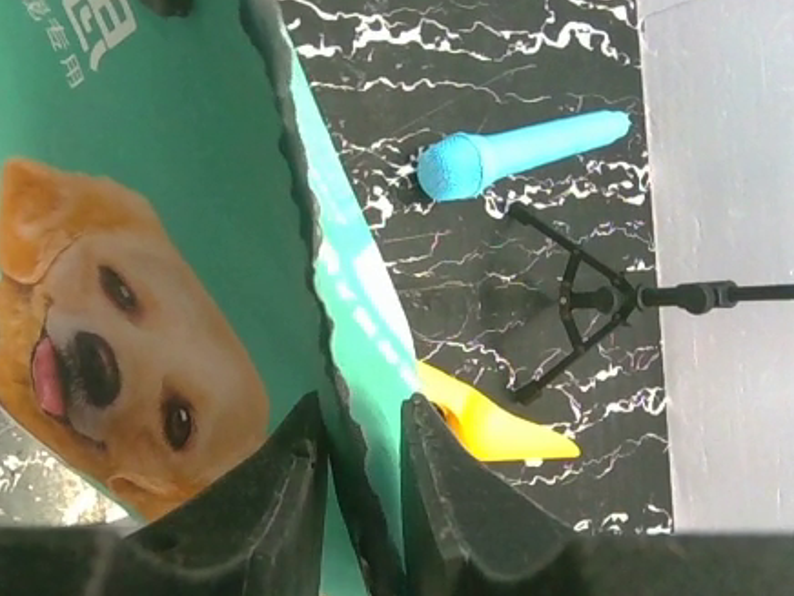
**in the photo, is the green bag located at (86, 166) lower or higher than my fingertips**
higher

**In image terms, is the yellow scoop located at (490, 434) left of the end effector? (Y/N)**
N

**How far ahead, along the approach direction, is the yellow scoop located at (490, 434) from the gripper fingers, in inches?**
7.5 in

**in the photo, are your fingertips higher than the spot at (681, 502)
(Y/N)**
Y

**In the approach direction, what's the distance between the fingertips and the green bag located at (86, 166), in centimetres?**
4.4 cm

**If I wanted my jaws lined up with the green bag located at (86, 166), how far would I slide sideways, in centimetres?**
6.1 cm to the left

